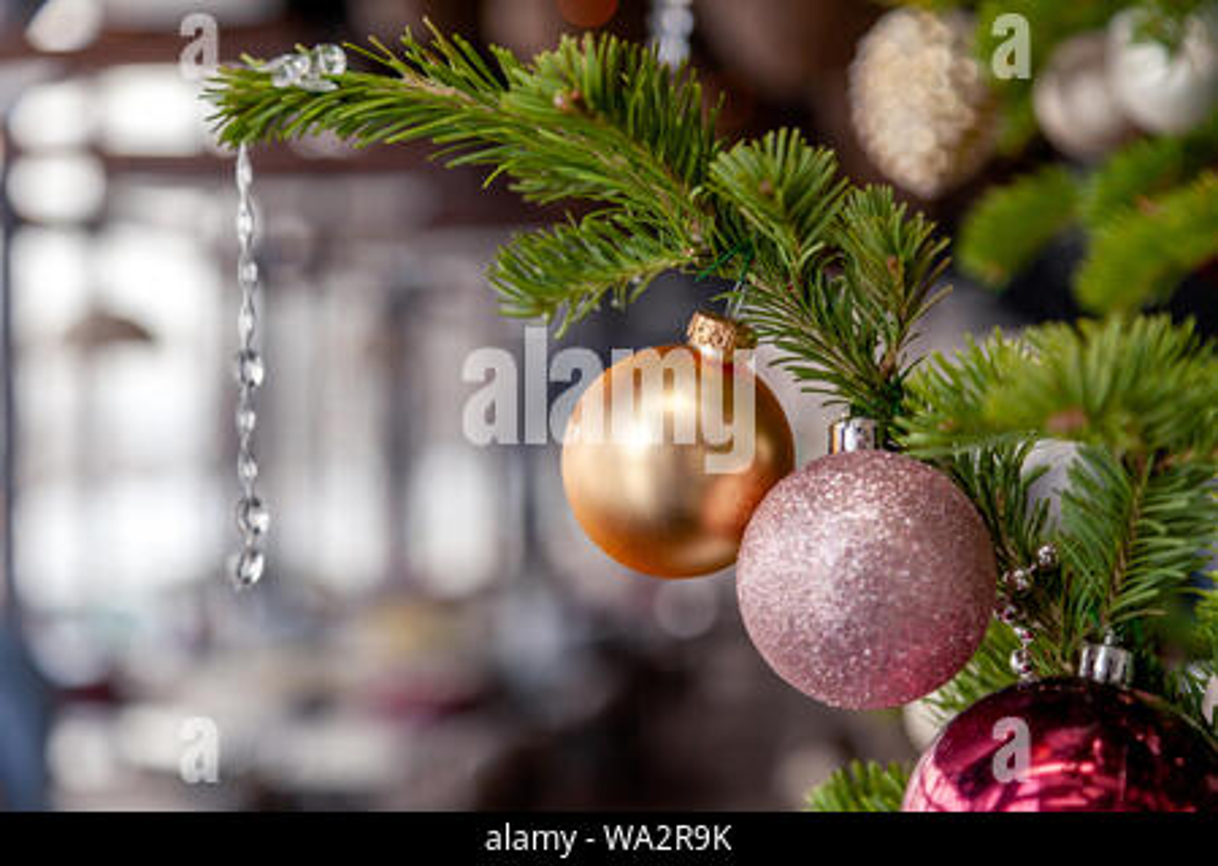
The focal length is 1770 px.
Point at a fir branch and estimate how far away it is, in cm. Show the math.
Pixel: (642, 196)
Opposite edges: (226, 71), (929, 304)
Size in pixels = sqrt((929 - 226)^2 + (304 - 71)^2) = 741 px
True size ≈ 17.7 cm
Depth = focal length * true size / size in pixels = 1770 * 17.7 / 741 = 42.3 cm
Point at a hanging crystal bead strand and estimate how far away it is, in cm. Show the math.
Pixel: (247, 391)
Opposite edges: (242, 147), (247, 585)
Size in pixels = sqrt((247 - 242)^2 + (585 - 147)^2) = 438 px
True size ≈ 11.1 cm
Depth = focal length * true size / size in pixels = 1770 * 11.1 / 438 = 44.9 cm
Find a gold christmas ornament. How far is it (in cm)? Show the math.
Pixel: (675, 453)
Opposite edges: (623, 564), (737, 326)
Size in pixels = sqrt((737 - 623)^2 + (564 - 326)^2) = 264 px
True size ≈ 6.5 cm
Depth = focal length * true size / size in pixels = 1770 * 6.5 / 264 = 43.6 cm
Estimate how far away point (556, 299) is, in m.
0.438
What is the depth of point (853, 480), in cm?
40.3
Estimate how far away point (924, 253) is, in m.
0.430
